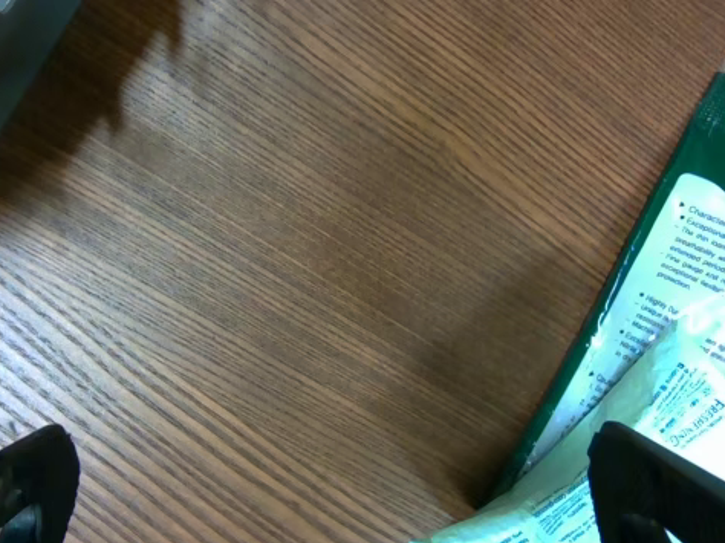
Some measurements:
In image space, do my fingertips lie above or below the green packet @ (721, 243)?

below

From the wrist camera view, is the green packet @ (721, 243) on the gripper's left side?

no

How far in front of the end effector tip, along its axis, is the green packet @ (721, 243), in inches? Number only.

3.6

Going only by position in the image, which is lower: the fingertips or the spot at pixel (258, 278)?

the fingertips

